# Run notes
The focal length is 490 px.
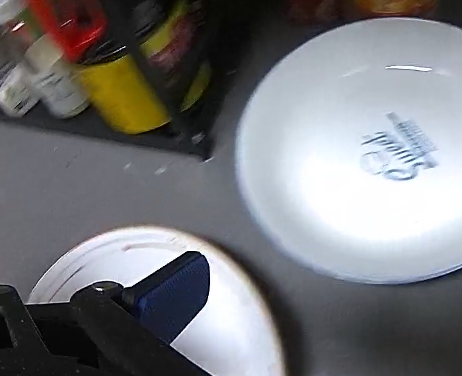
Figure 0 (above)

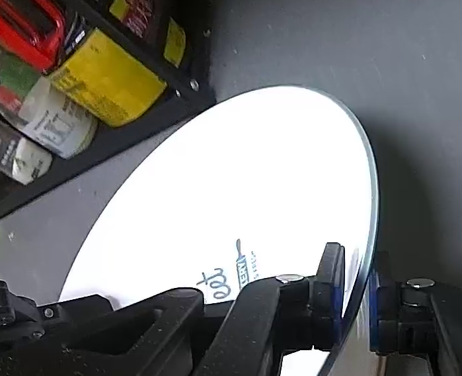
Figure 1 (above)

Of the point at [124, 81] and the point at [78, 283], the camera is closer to the point at [78, 283].
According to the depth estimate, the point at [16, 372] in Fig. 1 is 0.066 metres from the camera.
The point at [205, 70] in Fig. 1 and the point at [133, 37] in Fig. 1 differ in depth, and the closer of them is the point at [133, 37] in Fig. 1.
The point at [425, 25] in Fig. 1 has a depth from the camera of 0.262 metres.
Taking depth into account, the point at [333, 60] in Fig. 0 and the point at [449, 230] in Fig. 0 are 0.146 metres apart.
